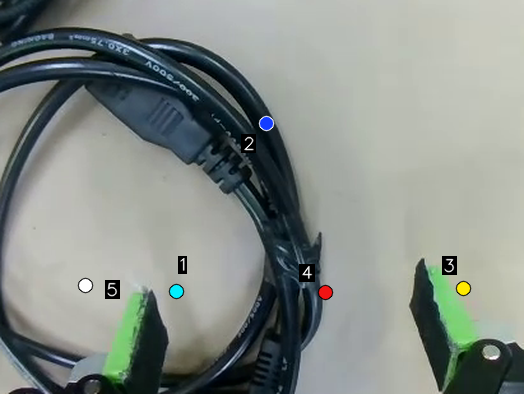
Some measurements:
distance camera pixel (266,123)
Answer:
Pixel (266,123) sits about 144 mm away.
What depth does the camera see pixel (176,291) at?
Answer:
172 mm from the camera.
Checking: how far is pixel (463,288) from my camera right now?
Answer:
I'd say 165 mm.
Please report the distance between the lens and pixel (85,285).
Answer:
About 175 mm from the camera.
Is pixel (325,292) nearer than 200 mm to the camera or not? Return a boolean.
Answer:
True
